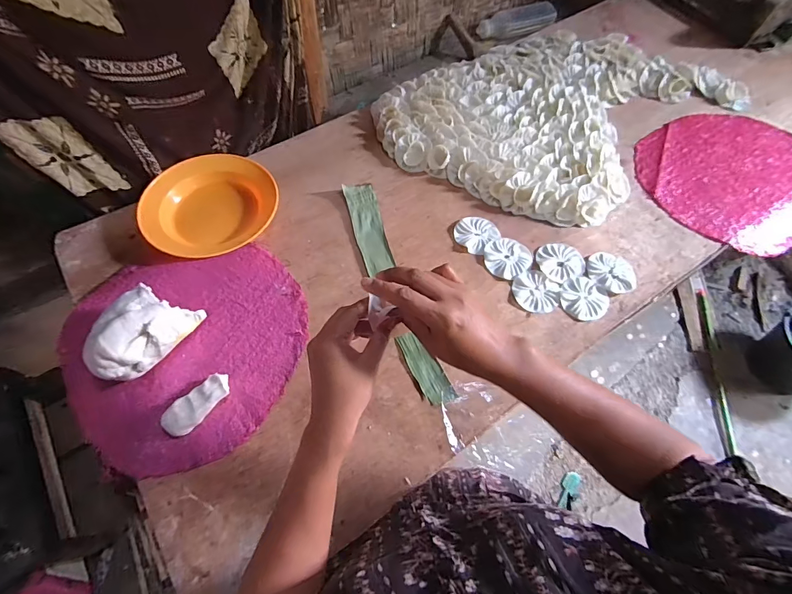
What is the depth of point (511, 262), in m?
0.660
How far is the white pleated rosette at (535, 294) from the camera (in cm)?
63.4
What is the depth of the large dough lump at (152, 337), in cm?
52.5
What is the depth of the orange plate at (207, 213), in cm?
66.3
